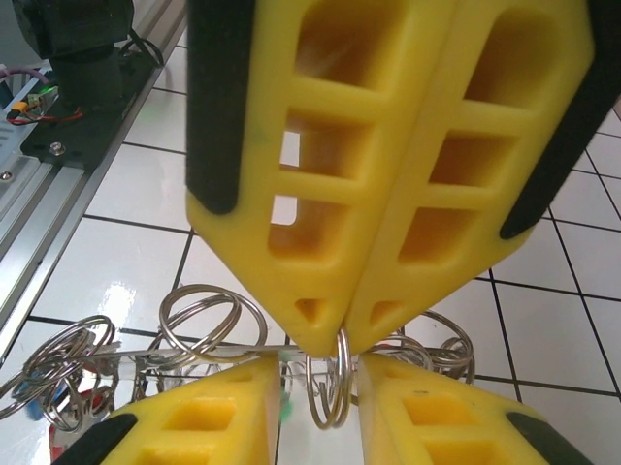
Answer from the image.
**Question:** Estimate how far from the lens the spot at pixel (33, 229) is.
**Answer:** 33.0 centimetres

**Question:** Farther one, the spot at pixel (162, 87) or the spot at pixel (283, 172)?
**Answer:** the spot at pixel (162, 87)

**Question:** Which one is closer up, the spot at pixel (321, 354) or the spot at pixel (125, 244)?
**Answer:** the spot at pixel (321, 354)

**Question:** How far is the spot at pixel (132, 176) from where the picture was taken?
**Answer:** 38.0 centimetres

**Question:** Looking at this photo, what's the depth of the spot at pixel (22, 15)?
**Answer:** 31.5 centimetres

